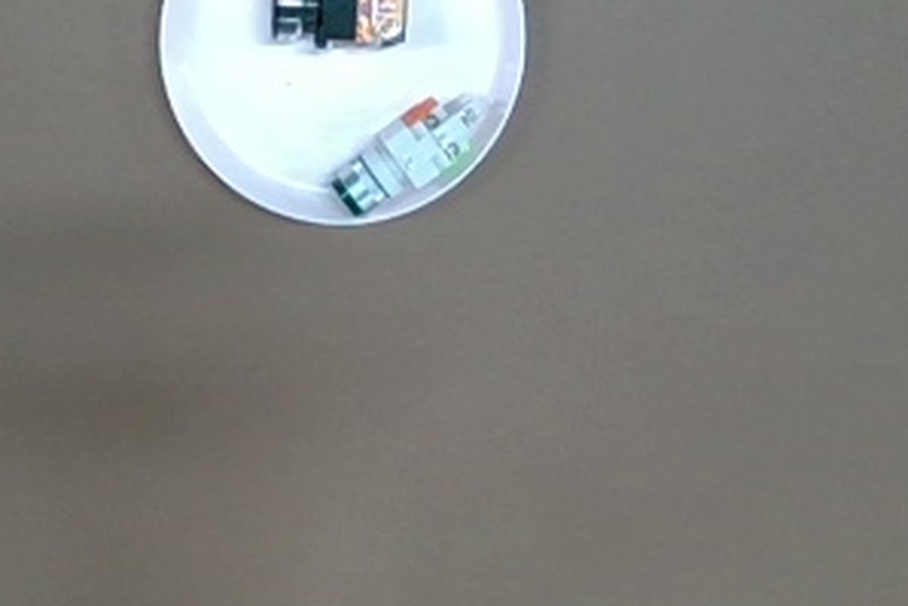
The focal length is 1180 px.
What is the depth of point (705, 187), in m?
0.624
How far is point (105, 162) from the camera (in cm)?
62.0
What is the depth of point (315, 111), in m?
0.613
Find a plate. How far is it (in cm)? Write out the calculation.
Location: (275, 114)
Edge pixels: (159, 39), (522, 39)
Size in pixels = 522 − 159 = 363 px
True size ≈ 18.3 cm
Depth = focal length × true size ÷ size in pixels = 1180 × 18.3 ÷ 363 = 59.5 cm
